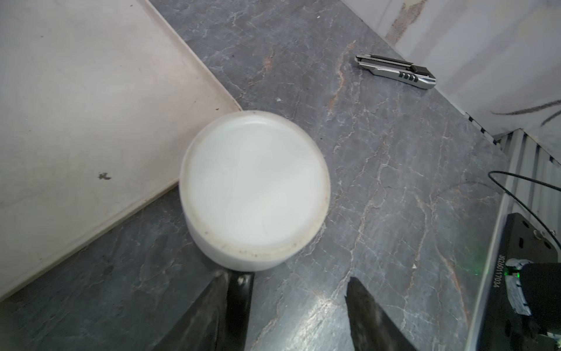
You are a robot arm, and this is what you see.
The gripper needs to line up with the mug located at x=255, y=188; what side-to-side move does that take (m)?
Left by 0.014 m
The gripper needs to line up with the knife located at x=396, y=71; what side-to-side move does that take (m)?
Right by 0.182 m
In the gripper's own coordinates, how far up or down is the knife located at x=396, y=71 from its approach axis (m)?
Up by 0.083 m
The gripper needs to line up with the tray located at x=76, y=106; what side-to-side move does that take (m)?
Left by 0.183 m
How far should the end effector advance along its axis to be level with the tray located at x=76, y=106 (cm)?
11.9 cm
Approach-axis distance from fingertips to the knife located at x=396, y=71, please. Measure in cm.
29.1 cm
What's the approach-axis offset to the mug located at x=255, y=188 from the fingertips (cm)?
1.7 cm
